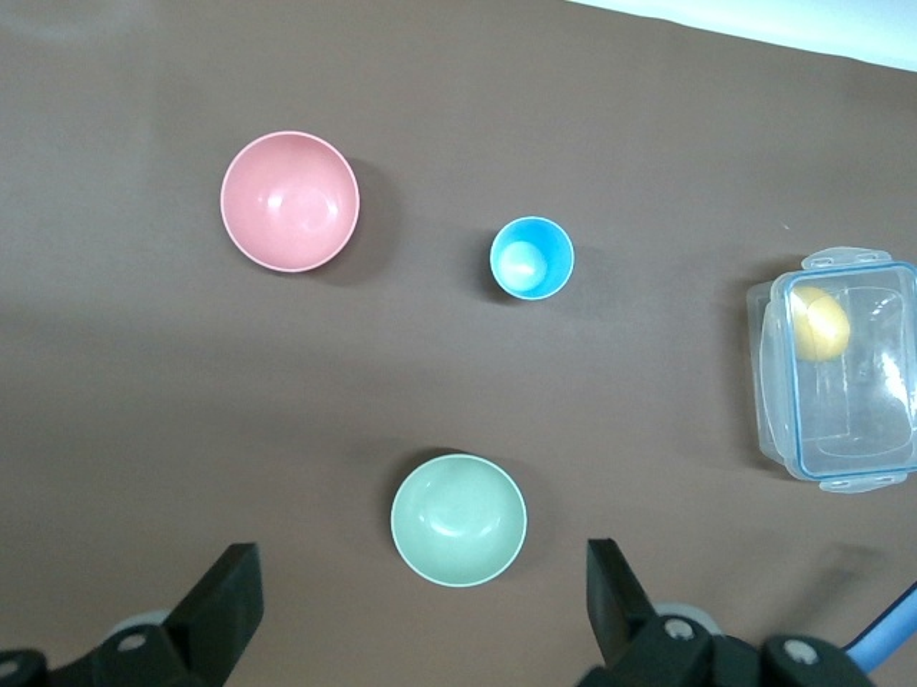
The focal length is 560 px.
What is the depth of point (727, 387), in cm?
59.3
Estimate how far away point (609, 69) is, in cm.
58.0
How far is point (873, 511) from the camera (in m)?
0.598
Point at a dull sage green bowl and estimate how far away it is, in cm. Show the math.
Position in the image: (459, 520)
Edges: (390, 520), (526, 520)
Size in pixels = 526 - 390 = 136 px
True size ≈ 14.1 cm
Depth = focal length * true size / size in pixels = 560 * 14.1 / 136 = 58.1 cm
